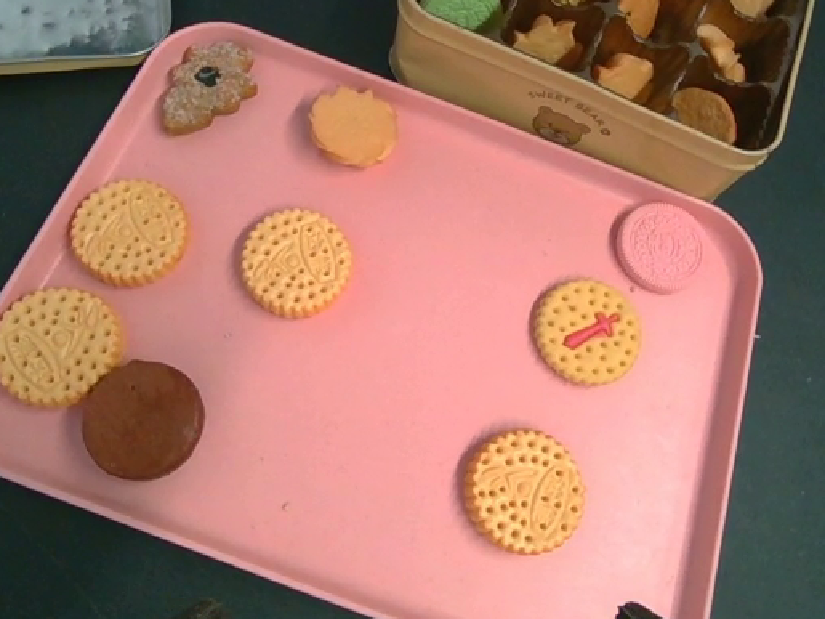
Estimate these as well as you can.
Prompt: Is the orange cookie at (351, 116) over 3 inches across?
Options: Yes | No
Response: No

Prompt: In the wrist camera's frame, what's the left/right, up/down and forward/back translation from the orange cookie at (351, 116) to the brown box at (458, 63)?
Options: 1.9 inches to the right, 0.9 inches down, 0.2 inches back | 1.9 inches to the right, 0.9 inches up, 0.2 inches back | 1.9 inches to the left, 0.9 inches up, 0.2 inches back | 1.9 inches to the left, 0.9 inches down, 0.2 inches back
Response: 1.9 inches to the right, 0.9 inches up, 0.2 inches back

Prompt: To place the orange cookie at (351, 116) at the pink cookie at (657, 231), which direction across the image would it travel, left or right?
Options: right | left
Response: right

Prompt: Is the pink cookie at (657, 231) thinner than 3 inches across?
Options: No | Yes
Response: Yes

